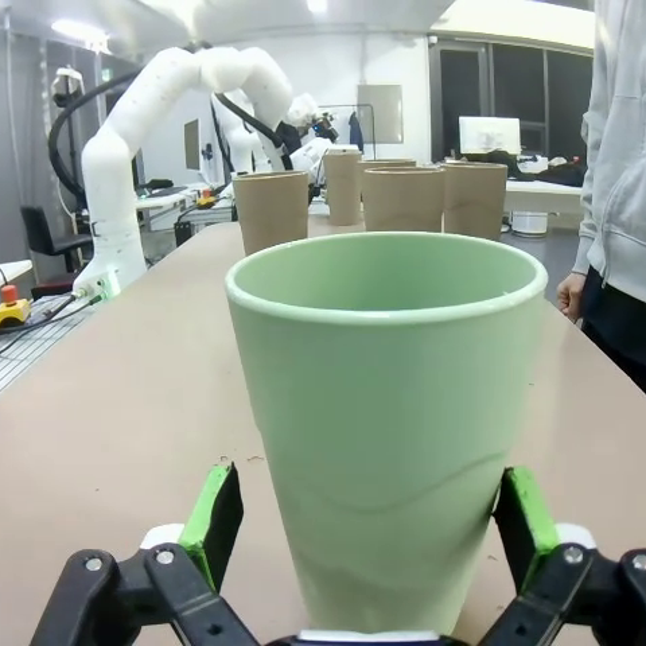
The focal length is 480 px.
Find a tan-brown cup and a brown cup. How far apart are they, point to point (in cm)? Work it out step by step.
Tan-brown cup: at (271, 198), depth ≈ 50.8 cm
Brown cup: at (403, 198), depth ≈ 47.9 cm
Offset across the image ≈ 13.9 cm
Depth offset = 50.8 - 47.9 = 2.9 cm
Straight-line distance = √(offset across the image² + depth offset²) = √(13.9² + 2.9²) = 14.2 cm
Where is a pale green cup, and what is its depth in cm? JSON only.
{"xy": [390, 343], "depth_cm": 7.8}
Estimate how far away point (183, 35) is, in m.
4.814
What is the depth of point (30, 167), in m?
3.761
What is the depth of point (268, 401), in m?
0.096
